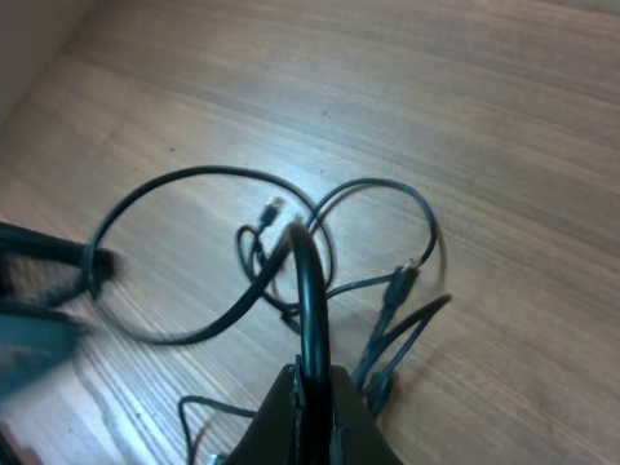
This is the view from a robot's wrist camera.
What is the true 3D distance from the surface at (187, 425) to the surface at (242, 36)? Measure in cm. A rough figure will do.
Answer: approx. 50 centimeters
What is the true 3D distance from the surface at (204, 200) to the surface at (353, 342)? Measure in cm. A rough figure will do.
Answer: approx. 25 centimeters
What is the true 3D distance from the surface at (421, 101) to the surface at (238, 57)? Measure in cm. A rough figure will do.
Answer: approx. 27 centimeters
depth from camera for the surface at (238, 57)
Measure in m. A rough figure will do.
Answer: approx. 0.57 meters
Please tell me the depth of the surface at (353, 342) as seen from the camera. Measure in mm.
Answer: approx. 390 millimeters
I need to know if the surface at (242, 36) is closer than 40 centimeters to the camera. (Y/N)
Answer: N
